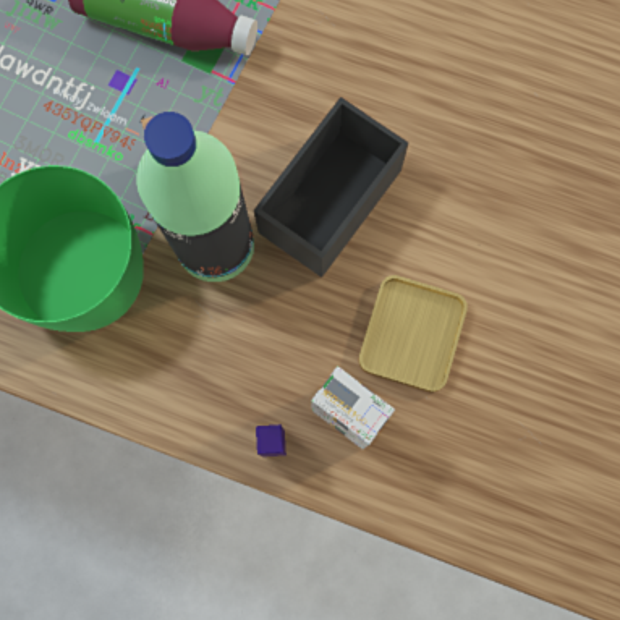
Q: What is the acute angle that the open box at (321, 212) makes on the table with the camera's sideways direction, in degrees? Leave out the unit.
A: 54
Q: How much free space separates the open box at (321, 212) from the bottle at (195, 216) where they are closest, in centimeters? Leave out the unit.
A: 0.5
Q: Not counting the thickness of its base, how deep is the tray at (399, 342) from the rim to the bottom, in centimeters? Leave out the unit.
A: 0.9
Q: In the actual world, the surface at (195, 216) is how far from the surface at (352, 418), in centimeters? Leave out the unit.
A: 18.3
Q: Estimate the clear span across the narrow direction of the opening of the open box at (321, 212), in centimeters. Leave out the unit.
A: 6.0
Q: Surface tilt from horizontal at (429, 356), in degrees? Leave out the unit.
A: 0
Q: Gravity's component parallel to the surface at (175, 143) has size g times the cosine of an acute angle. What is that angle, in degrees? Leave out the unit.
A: 90
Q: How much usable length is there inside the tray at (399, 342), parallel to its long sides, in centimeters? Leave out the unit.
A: 8.2
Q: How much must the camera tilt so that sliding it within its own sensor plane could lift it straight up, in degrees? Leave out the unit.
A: 77
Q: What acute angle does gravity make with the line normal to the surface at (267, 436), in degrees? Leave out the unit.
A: 0
